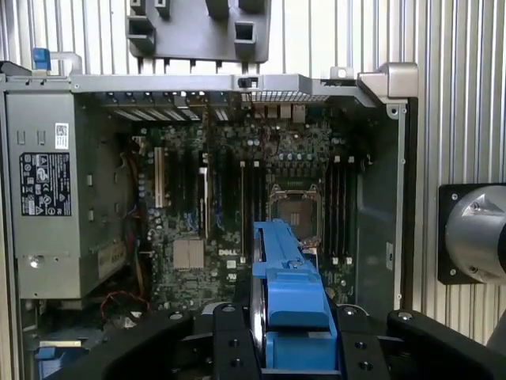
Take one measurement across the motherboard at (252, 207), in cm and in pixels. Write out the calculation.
Actual span ≈ 31.0 cm
Edge pixels: (145, 212), (354, 204)
Span in pixels = √((354 - 145)² + (212 - 204)²) = 209 px
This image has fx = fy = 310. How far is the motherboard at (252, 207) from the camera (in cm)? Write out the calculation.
Distance = focal length × actual span / span in pixels = 310 × 31.0 / 209 = 46.0 cm
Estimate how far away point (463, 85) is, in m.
0.47
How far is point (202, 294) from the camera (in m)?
0.47
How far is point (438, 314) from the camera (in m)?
0.51
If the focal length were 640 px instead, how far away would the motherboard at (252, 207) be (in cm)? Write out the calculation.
Distance = focal length × actual span / span in pixels = 640 × 31.0 / 209 = 94.9 cm
